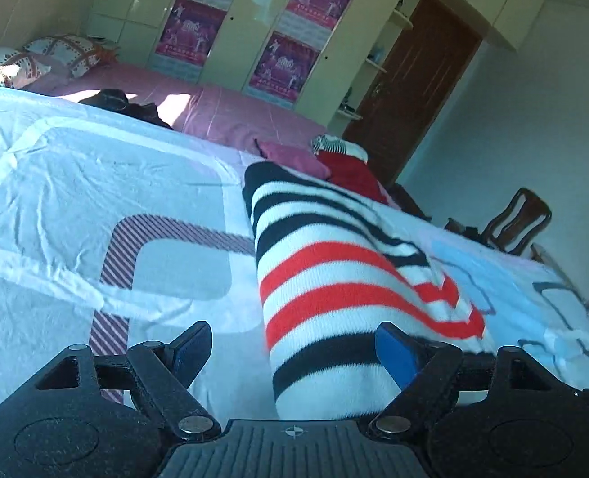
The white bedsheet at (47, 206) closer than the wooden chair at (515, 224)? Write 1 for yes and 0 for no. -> 1
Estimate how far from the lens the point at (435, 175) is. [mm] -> 3130 millimeters.
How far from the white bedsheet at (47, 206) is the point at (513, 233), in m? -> 2.643 meters.
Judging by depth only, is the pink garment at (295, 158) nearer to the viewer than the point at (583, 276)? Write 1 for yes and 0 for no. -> 1
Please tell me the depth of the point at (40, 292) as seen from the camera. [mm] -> 160 millimeters.
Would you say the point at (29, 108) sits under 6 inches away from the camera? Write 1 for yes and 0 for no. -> 0
